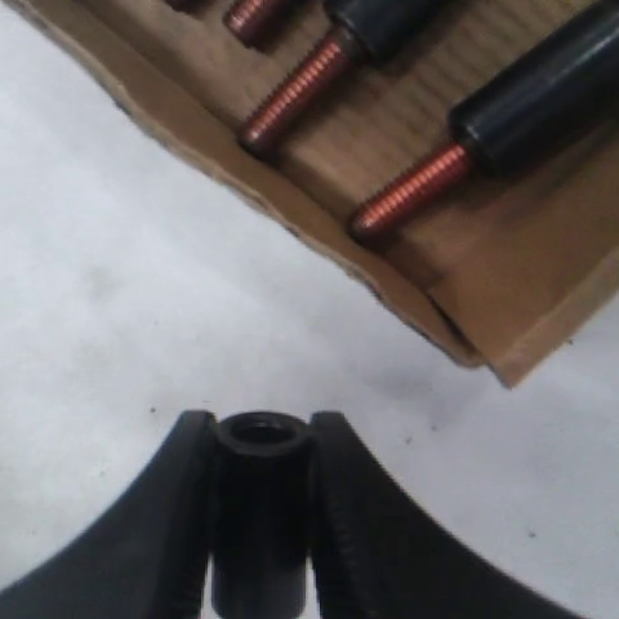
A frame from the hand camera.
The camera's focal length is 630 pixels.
Q: Q: distance between the copper bolt seen at x=449, y=167 and the cardboard box seen at x=498, y=274 in cm?
A: 2.5
Q: What's the camera's distance to the copper bolt seen at x=449, y=167 in cm?
A: 13.4
